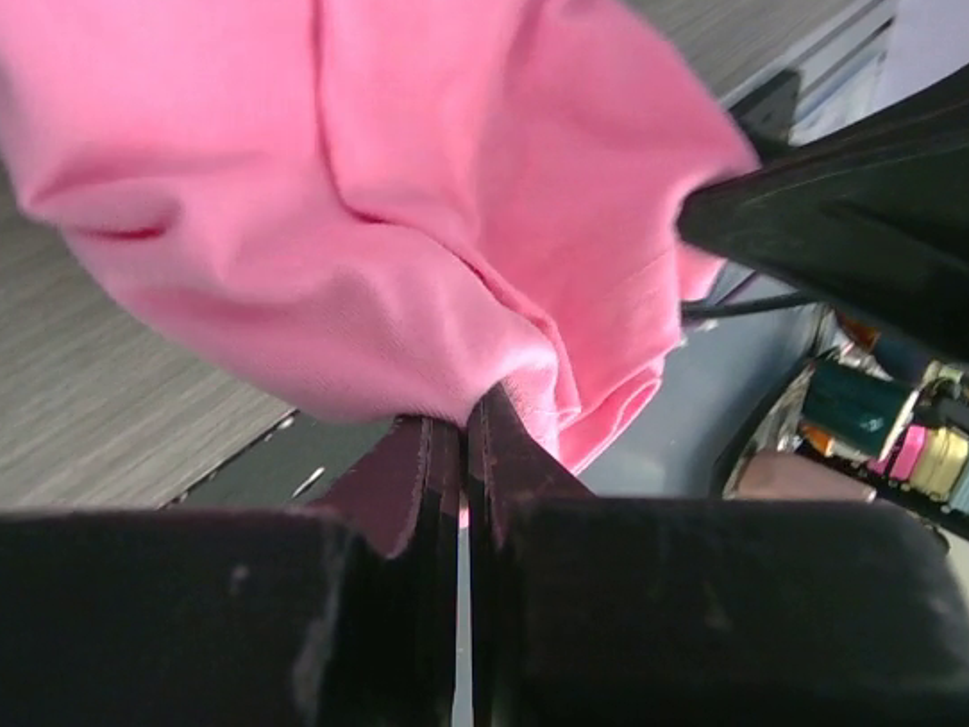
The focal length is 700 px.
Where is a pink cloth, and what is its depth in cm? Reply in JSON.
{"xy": [344, 120], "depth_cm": 18.6}
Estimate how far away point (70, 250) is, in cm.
15.2
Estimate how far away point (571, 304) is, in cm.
19.9
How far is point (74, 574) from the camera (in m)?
0.032
